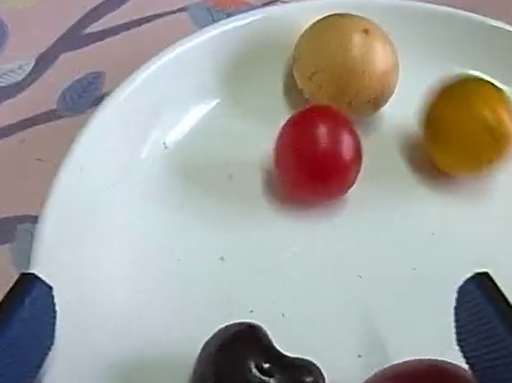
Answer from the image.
Does the left side of the frame lie nearer to the white plate at [162, 238] than the right side does?
Answer:
yes
Which side of the white plate at [162, 238] do I nudge, left or right, so it ends up closer to the middle of the image?
Answer:
left
